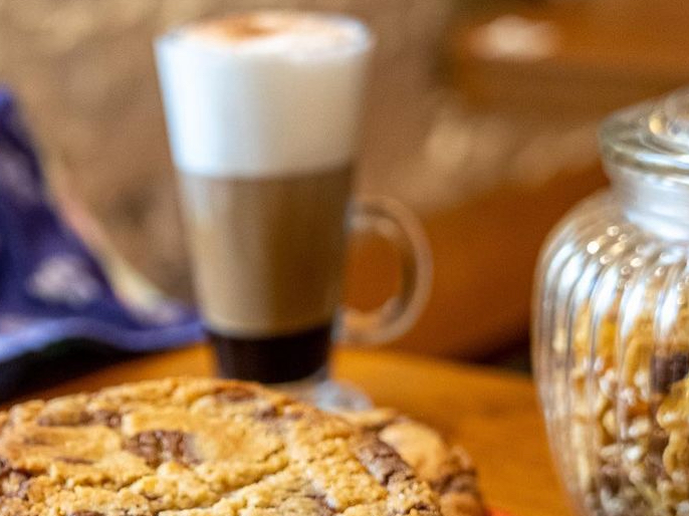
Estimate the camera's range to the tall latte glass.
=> about 24.6 inches
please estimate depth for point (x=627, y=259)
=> about 19.4 inches
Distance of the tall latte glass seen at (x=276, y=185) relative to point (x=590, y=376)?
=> about 6.5 inches
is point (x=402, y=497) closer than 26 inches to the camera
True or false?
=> true
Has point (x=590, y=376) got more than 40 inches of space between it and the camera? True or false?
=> false
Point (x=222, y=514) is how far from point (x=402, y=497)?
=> about 1.7 inches
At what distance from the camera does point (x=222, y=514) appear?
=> about 17.2 inches
